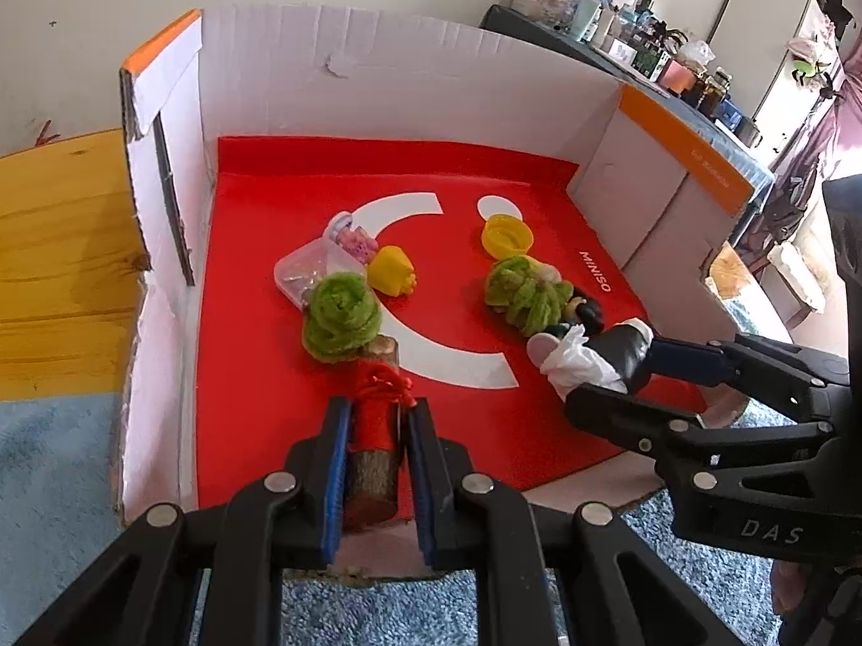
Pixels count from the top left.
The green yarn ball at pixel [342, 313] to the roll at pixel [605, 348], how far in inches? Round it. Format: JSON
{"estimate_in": 4}

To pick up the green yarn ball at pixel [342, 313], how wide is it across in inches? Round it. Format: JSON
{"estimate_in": 1}

